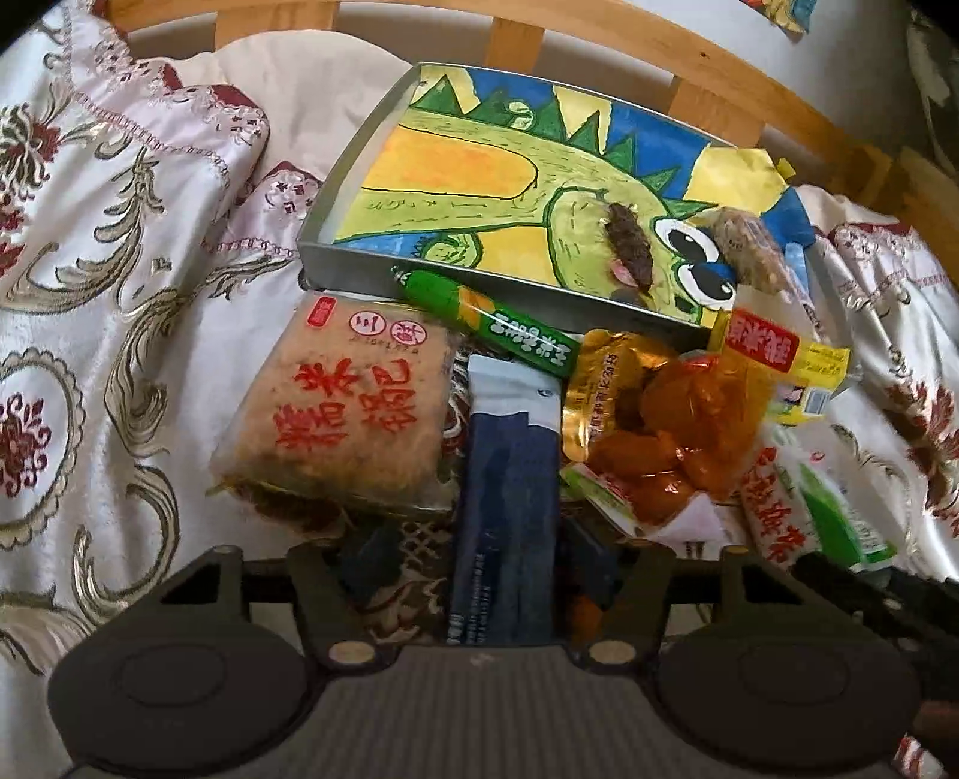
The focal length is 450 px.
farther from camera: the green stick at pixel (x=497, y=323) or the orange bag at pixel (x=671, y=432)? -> The green stick.
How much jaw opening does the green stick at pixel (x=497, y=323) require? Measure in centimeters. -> 1.7 centimeters.
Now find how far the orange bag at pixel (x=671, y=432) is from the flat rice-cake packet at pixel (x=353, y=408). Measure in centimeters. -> 12.4 centimeters.
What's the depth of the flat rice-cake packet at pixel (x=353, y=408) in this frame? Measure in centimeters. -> 15.6 centimeters.
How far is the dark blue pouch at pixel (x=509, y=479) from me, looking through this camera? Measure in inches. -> 6.5 inches.
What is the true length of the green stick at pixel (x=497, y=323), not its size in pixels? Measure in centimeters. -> 9.0 centimeters.
